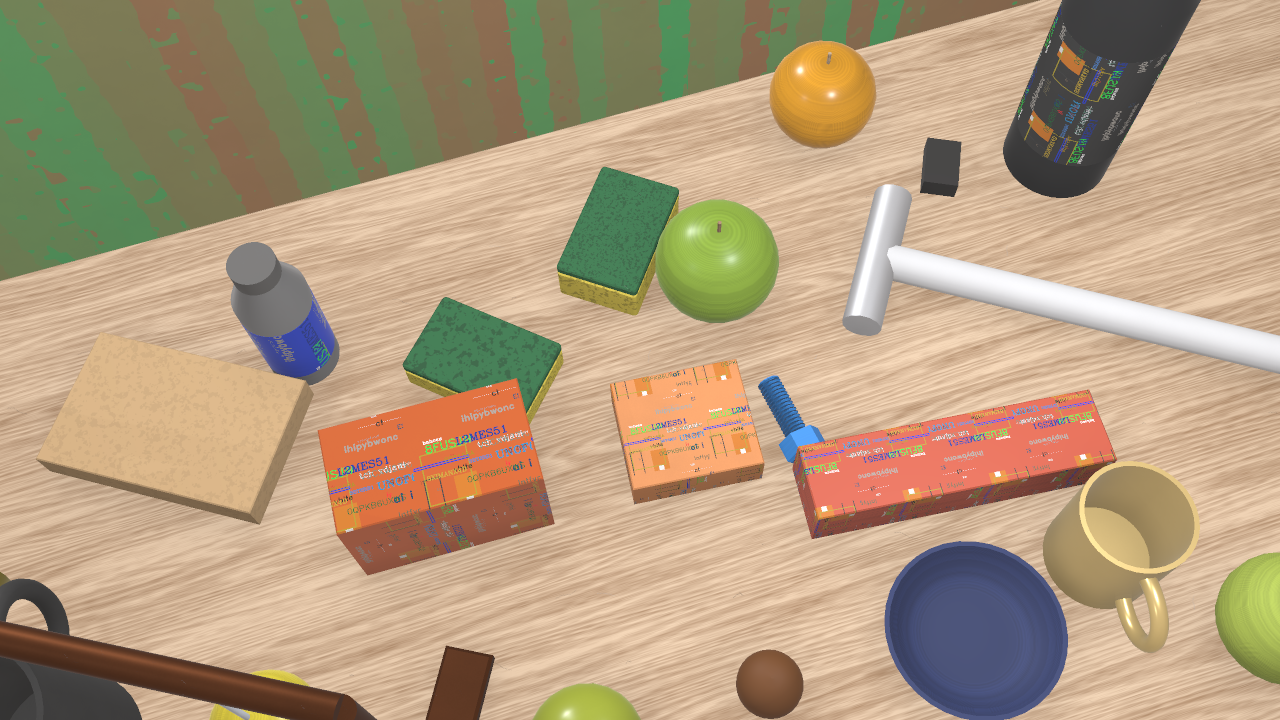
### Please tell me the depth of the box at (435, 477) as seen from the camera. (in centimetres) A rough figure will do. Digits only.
72

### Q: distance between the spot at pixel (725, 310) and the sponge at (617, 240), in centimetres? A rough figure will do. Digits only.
9

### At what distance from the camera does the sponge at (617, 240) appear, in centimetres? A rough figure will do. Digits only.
85

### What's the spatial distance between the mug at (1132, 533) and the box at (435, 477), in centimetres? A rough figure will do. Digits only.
44

